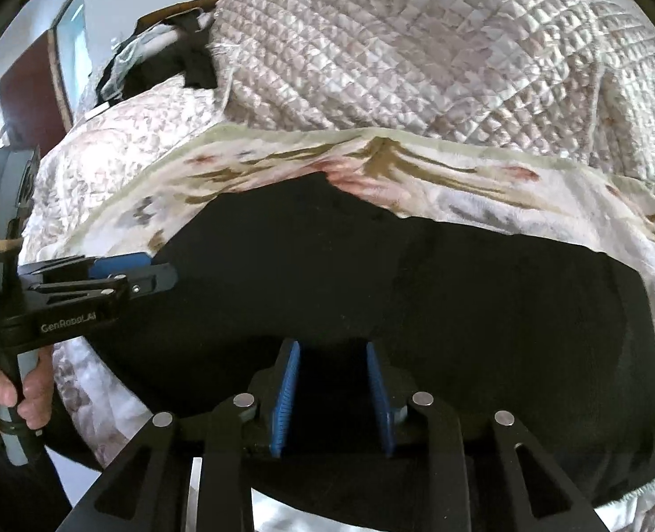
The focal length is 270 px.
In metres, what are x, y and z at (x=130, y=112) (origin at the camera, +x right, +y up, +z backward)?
(-0.385, 0.305, -0.368)

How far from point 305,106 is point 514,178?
16.14 inches

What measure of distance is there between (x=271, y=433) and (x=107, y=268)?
0.627 ft

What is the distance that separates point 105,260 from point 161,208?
16.1 centimetres

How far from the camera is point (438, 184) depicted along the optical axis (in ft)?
0.889

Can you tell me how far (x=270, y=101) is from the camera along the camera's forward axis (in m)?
0.505

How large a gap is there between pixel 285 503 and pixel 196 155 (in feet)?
1.686

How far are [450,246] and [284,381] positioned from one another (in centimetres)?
14.0

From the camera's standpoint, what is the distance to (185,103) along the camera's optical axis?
0.462 metres

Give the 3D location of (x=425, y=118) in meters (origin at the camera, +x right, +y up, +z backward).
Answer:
(0.175, 0.267, -0.420)

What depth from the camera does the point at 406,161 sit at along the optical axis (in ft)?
1.077

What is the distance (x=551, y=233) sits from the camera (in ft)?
0.633

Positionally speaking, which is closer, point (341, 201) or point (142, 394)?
point (142, 394)

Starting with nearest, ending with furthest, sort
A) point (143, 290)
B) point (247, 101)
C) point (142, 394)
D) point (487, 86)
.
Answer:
point (142, 394)
point (143, 290)
point (487, 86)
point (247, 101)

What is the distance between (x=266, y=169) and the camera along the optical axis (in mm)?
355

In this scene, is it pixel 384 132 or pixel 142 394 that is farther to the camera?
pixel 384 132

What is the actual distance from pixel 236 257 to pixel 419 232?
131mm

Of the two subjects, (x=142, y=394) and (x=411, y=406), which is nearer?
(x=411, y=406)

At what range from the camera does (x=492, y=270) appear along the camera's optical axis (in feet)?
0.488

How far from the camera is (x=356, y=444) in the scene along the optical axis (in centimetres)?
9.4

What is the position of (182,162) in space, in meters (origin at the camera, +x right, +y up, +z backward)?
(-0.256, 0.186, -0.412)

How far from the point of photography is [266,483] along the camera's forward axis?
84 mm

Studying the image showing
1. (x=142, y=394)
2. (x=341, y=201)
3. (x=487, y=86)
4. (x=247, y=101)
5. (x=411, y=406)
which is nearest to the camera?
(x=411, y=406)
